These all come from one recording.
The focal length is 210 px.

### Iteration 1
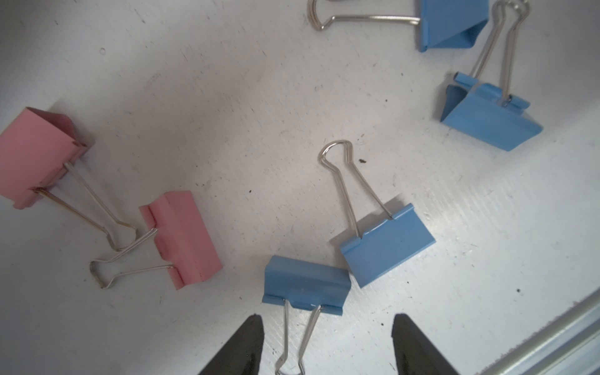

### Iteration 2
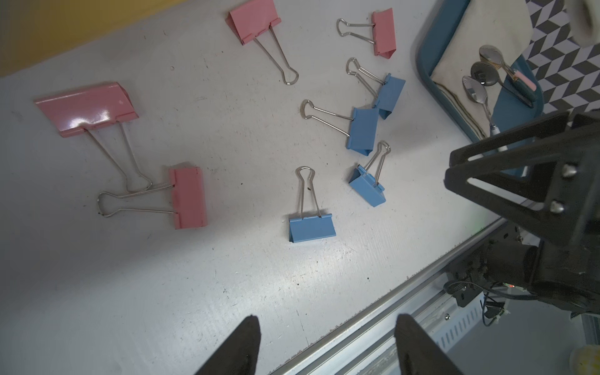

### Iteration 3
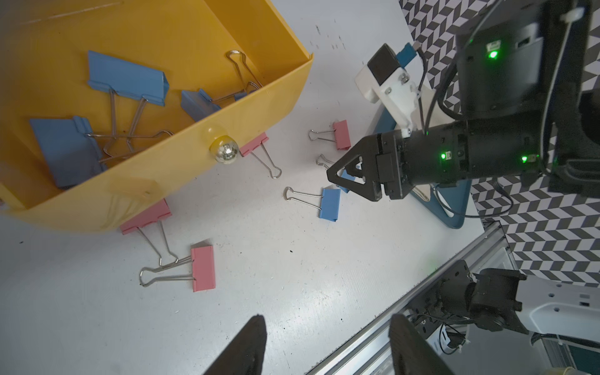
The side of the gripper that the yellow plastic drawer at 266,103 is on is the left.
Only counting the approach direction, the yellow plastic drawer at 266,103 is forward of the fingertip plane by 14.3 centimeters.
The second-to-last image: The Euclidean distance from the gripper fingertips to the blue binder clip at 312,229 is 14.6 centimeters.
